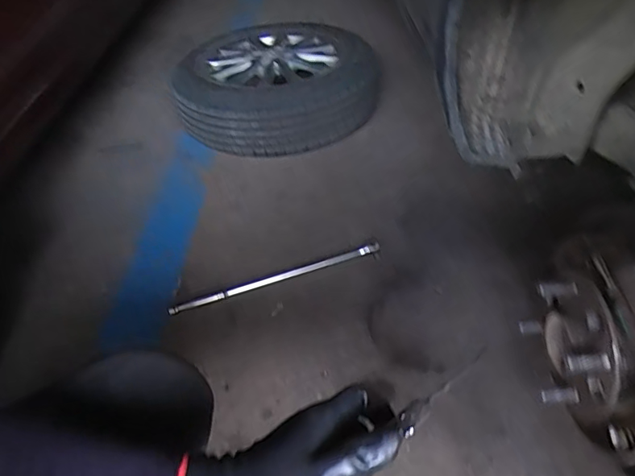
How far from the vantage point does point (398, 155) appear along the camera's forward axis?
3.683 feet

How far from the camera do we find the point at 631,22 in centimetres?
57.7

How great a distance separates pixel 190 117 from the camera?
1.317 meters

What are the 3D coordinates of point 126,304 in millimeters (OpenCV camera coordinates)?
(-388, 133, 978)

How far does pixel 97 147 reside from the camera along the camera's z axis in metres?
1.432

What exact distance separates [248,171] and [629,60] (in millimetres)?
867

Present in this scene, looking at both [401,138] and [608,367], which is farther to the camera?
[401,138]

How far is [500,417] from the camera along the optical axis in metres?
0.715

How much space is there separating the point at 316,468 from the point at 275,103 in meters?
0.979

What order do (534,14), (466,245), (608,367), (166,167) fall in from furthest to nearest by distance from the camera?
(166,167), (466,245), (534,14), (608,367)

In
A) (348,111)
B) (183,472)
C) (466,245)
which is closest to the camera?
(183,472)

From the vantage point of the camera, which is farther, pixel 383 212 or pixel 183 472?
pixel 383 212

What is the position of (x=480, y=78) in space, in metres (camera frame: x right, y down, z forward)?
(0.246, -0.241, 0.703)

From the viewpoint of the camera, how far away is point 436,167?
41.28 inches

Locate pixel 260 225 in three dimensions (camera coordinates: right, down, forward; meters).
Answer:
(-0.134, -0.032, 1.122)

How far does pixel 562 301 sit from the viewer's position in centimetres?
43.3

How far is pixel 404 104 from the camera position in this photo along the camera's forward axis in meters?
1.213

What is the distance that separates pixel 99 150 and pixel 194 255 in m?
0.575

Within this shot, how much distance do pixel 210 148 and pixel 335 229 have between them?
1.417 feet

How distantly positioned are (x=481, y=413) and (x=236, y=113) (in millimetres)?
857

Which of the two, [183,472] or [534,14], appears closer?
[183,472]

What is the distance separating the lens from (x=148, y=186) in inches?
53.79
